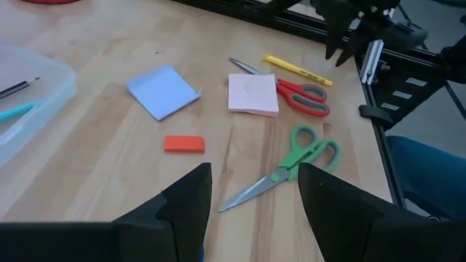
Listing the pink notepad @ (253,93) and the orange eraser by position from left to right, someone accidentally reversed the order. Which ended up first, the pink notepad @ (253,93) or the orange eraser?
the pink notepad
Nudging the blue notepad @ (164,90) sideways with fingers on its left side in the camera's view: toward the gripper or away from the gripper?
toward the gripper
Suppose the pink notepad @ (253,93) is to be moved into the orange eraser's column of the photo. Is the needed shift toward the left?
yes
